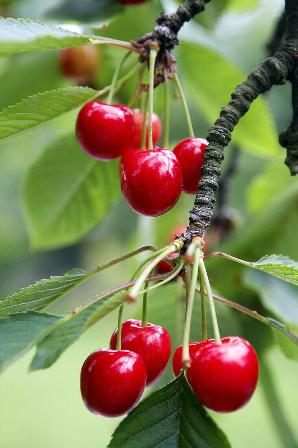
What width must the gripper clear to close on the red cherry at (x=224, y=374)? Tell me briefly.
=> The width of the red cherry at (x=224, y=374) is 22 mm.
